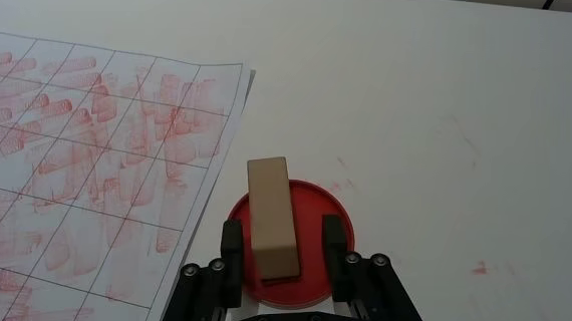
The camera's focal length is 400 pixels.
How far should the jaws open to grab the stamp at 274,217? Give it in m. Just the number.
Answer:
0.02
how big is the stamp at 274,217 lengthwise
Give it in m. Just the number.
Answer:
0.05
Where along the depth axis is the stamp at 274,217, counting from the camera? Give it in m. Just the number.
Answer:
0.17
